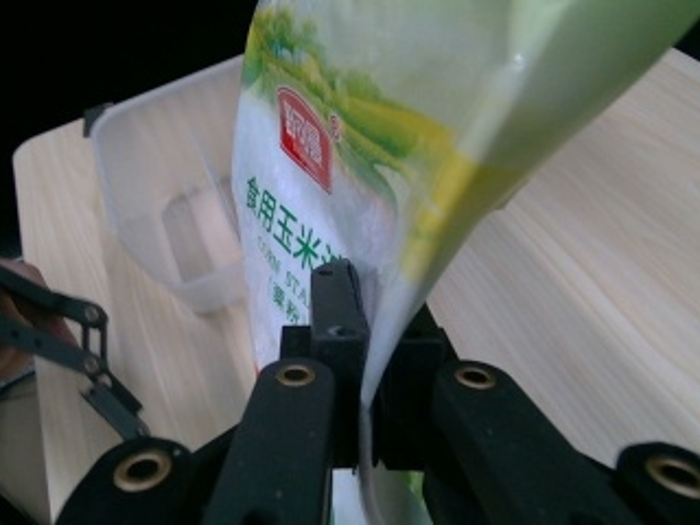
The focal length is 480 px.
Depth of pixel column 5, row 403 from the viewer? A rough figure will do.
=> It's roughly 39 cm from the lens.
Depth of pixel column 110, row 141 from the viewer? A rough figure will do.
=> It's roughly 32 cm from the lens.
Depth of pixel column 521, row 274 from the viewer? A rough figure will do.
=> It's roughly 34 cm from the lens.
Depth of pixel column 626, row 392 from the viewer? A rough figure will do.
=> It's roughly 29 cm from the lens.
Depth of pixel column 193, row 53 from the viewer? A rough figure will do.
=> It's roughly 92 cm from the lens.
Depth of pixel column 197, row 103 from the viewer? A rough figure will do.
=> It's roughly 35 cm from the lens.
What's the range from the camera to pixel column 305, row 491? A rough figure will do.
=> It's roughly 5 cm from the lens.
